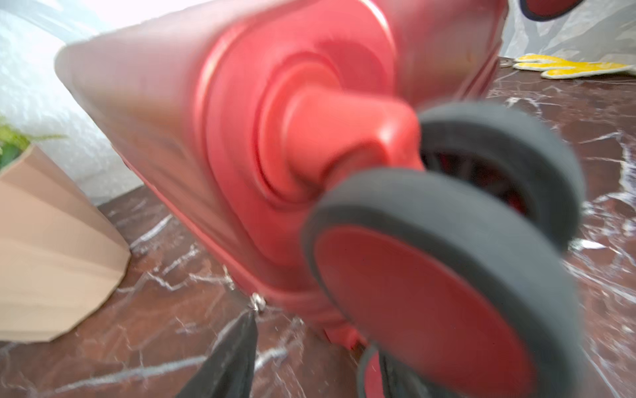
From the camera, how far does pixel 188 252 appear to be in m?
0.349

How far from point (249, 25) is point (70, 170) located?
647mm

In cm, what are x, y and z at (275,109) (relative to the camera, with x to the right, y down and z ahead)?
(-1.2, -2.5, 6.8)

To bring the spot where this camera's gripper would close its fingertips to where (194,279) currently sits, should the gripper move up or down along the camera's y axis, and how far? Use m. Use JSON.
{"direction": "down", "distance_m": 0.056}

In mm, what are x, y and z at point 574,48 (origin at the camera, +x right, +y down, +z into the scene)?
(589, -318, 508)

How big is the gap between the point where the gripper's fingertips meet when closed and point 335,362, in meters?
0.152

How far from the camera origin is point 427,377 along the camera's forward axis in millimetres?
61

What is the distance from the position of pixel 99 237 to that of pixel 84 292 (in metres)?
0.066

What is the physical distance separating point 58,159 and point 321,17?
2.146 ft

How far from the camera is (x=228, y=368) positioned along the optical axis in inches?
2.69

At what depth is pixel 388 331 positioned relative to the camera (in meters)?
0.062

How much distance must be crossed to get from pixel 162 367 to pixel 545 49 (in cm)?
94.9

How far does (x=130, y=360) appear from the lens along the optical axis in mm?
256

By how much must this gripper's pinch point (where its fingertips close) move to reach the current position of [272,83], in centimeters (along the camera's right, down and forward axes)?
(-1.3, -8.2, -3.0)

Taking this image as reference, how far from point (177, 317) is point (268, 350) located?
134 mm

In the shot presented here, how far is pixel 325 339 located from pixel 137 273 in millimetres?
308

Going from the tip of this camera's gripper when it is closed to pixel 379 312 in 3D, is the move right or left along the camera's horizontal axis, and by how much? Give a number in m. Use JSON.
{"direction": "right", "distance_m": 0.017}

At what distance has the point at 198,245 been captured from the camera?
354mm

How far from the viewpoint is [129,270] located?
34.9 cm

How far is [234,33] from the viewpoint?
6.5 centimetres

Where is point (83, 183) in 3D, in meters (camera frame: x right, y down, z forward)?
(-0.515, -0.030, 0.492)

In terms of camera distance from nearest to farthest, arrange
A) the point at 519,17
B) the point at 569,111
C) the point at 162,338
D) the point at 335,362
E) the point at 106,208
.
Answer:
the point at 335,362
the point at 162,338
the point at 569,111
the point at 106,208
the point at 519,17

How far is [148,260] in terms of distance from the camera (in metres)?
0.357

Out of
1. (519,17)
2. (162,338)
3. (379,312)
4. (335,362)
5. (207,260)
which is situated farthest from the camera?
(519,17)

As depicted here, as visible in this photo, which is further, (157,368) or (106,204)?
(106,204)

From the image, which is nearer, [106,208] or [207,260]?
[207,260]

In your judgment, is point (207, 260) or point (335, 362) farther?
point (207, 260)
